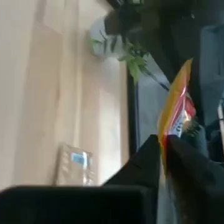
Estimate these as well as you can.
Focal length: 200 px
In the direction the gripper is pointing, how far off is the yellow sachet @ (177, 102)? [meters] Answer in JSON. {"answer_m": 0.011}
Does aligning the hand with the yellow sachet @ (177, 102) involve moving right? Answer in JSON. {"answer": true}
